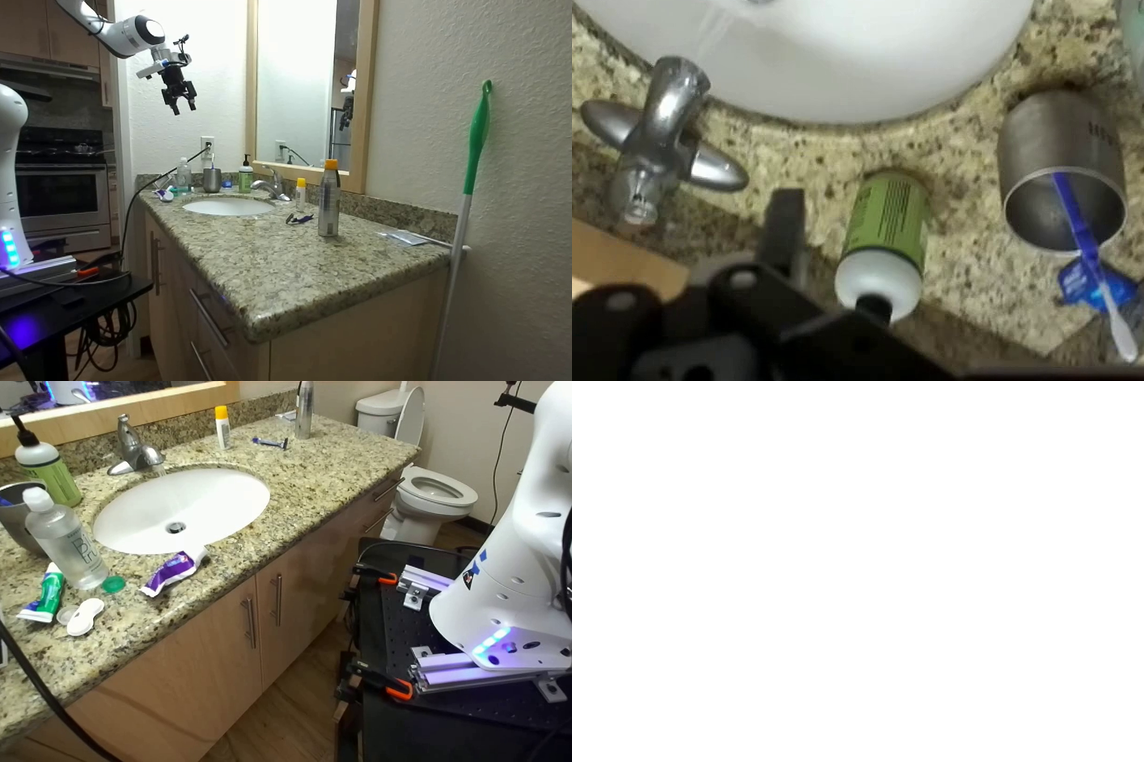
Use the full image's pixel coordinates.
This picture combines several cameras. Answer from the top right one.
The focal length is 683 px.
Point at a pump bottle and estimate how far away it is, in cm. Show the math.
Position in the image: (886, 228)
Opposite edges: (846, 234), (924, 255)
Size in the image = √((924 − 846)² + (255 − 234)²) = 81 px
True size ≈ 6.4 cm
Distance = focal length × true size ÷ size in the image = 683 × 6.4 ÷ 81 = 54.0 cm
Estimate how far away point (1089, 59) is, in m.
0.499
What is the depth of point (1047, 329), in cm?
68.2
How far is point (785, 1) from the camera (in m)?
0.541
